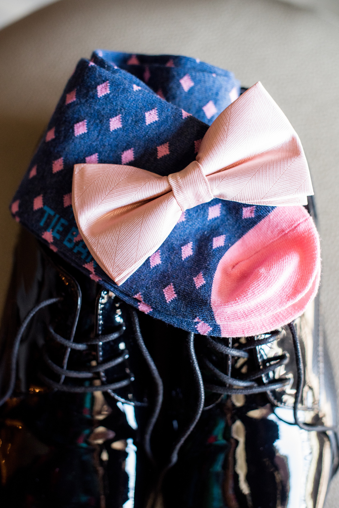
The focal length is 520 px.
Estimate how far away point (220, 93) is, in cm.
30.0
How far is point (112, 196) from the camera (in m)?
0.242
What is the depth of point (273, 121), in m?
0.244
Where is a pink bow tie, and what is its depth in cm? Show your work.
Position in the image: (216, 172)
Edges: (80, 232), (296, 135)
Apparent size = √((296 - 80)² + (232 - 135)²) = 237 px
Actual size ≈ 11.0 cm
Distance from the camera = focal length · actual size / apparent size = 520 · 11.0 / 237 = 24.1 cm
